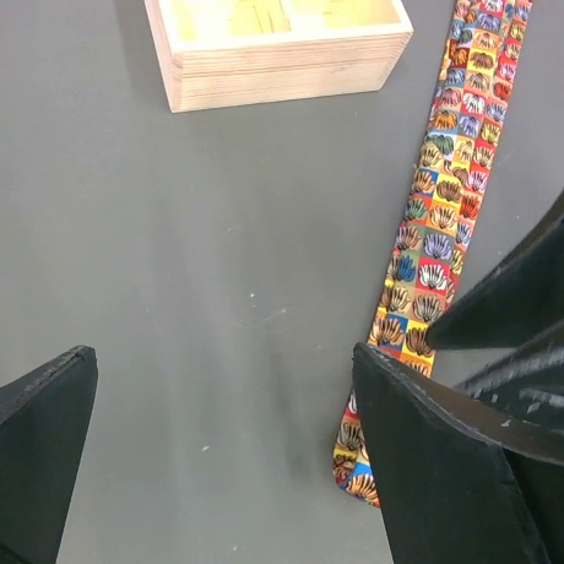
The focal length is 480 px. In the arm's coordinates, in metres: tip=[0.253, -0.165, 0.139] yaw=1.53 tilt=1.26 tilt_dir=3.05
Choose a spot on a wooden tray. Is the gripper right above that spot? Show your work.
Wooden tray: at (228, 52)
Where the gripper would land: (194, 413)
Gap right in the picture ≈ 0.012 m
Gap up in the picture ≈ 0.207 m
Picture right, in the arm's axes = (cos(yaw), sin(yaw)) = (cos(1.53), sin(1.53)) = (0.041, 0.999)
Picture up, in the arm's axes = (-sin(yaw), cos(yaw)) = (-0.999, 0.041)
Move = gap right · picture right + gap up · picture up = 0.012 · (0.041, 0.999) + 0.207 · (-0.999, 0.041) = (-0.206, 0.020) m
Target = tip + move = (0.253, -0.165) + (-0.206, 0.020) = (0.047, -0.145) m
Length of the move = √((-0.206)² + 0.020²) = 0.207 m
Lined up (within 0.02 m)? 0.207 ≥ 0.02, so no
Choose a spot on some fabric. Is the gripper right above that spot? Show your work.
Fabric: at (487, 30)
Where the gripper would land: (194, 413)
Gap right in the picture ≈ 0.229 m
Gap up in the picture ≈ 0.304 m
Picture right, in the arm's axes = (cos(yaw), sin(yaw)) = (cos(1.53), sin(1.53)) = (0.041, 0.999)
Picture up, in the arm's axes = (-sin(yaw), cos(yaw)) = (-0.999, 0.041)
Move = gap right · picture right + gap up · picture up = 0.229 · (0.041, 0.999) + 0.304 · (-0.999, 0.041) = (-0.294, 0.241) m
Target = tip + move = (0.253, -0.165) + (-0.294, 0.241) = (-0.041, 0.076) m
Length of the move = √((-0.294)² + 0.241²) = 0.380 m
Lined up (within 0.02 m)? 0.380 ≥ 0.02, so no
